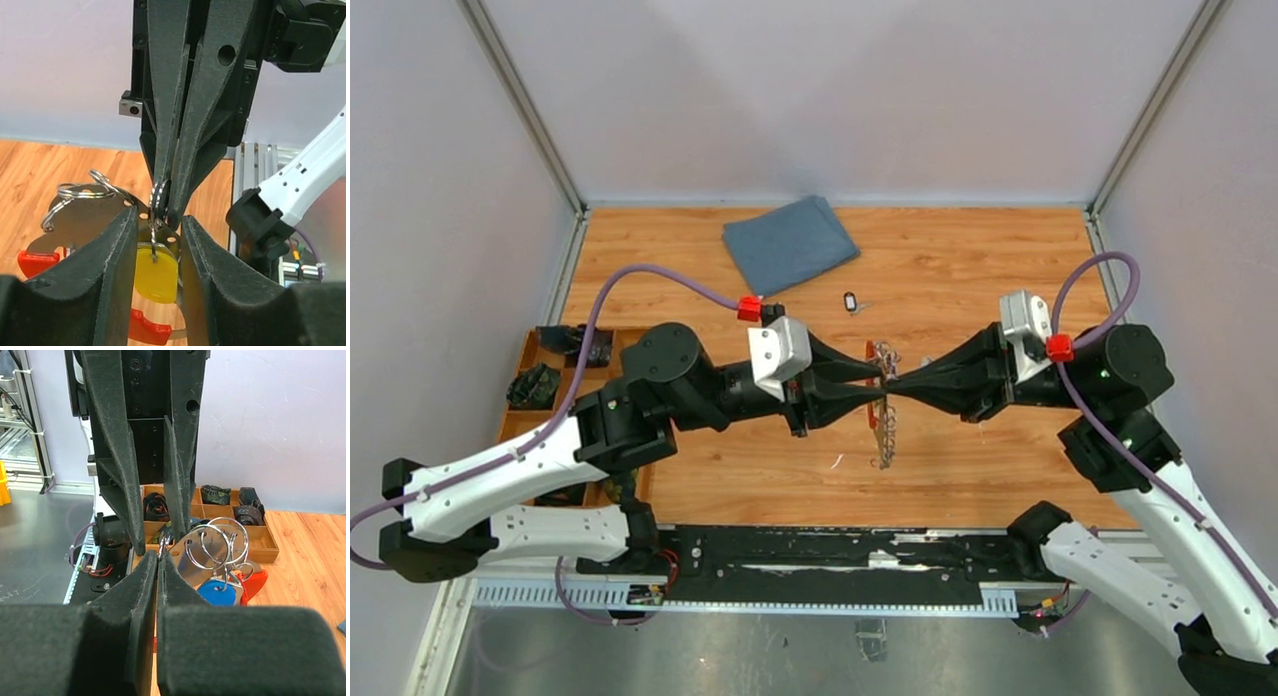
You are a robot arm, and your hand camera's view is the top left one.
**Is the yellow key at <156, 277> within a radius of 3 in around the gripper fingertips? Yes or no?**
yes

